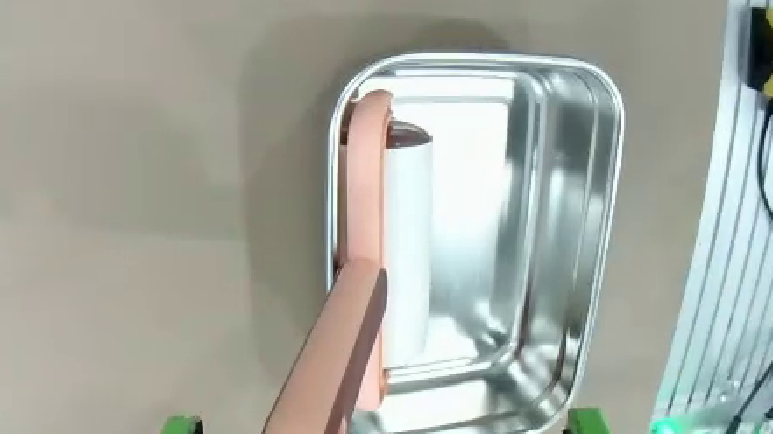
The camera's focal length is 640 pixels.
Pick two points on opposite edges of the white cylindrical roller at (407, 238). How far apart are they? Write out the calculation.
Actual span ≈ 10.5 cm
Endpoints: (406, 365), (409, 125)
Span in pixels = √((409 − 406)² + (365 − 125)²) = 240 px
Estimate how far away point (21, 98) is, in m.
0.233
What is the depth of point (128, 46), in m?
0.239
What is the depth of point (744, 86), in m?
0.511
